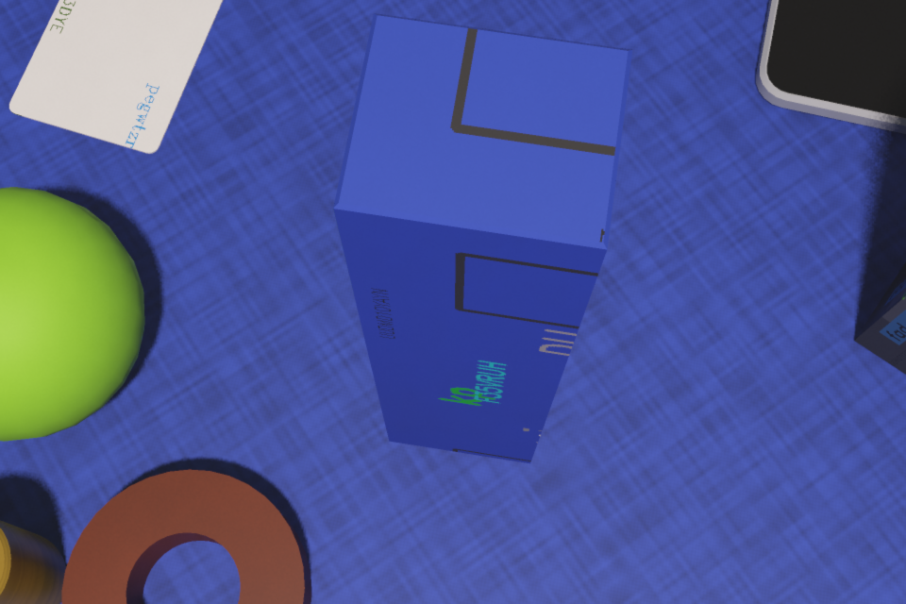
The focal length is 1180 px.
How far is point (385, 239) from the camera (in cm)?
19.7
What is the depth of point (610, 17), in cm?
41.1
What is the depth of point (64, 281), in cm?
31.5
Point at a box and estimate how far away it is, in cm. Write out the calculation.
Pixel: (477, 223)
Edge pixels: (336, 221), (603, 259)
Size in pixels = √((603 − 336)² + (259 − 221)²) = 270 px
Real size ≈ 4.4 cm
Distance = focal length × real size ÷ size in pixels = 1180 × 4.4 ÷ 270 = 19.2 cm
